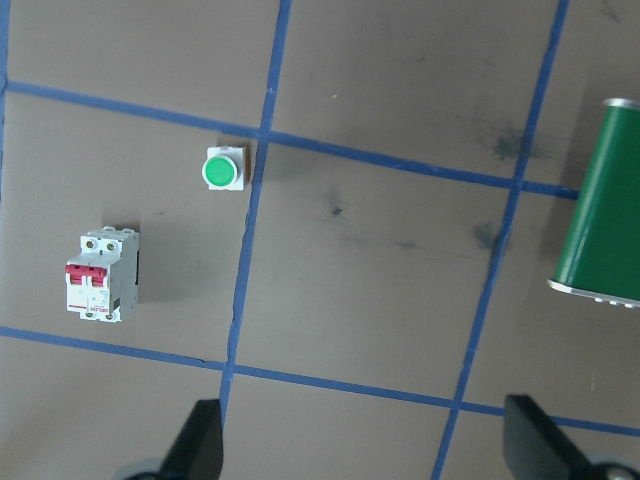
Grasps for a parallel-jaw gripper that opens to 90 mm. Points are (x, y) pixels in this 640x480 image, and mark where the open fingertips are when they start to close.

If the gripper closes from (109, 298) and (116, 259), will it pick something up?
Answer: No

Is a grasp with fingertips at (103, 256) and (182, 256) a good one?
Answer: No

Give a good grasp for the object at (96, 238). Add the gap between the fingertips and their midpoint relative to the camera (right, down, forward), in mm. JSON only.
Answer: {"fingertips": [[64, 281], [142, 281]], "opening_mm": 68, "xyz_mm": [-196, 39, 407]}

